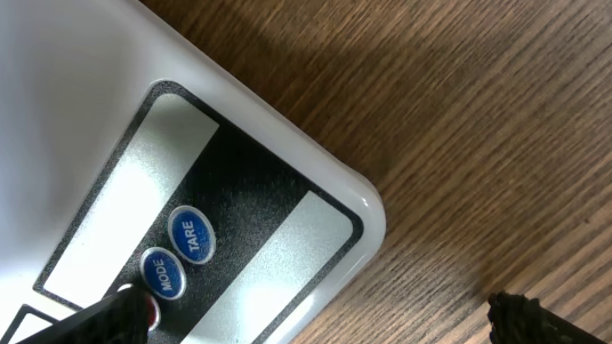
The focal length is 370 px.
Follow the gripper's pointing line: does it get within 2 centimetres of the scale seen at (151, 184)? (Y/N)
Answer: N
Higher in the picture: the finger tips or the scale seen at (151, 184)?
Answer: the scale seen at (151, 184)
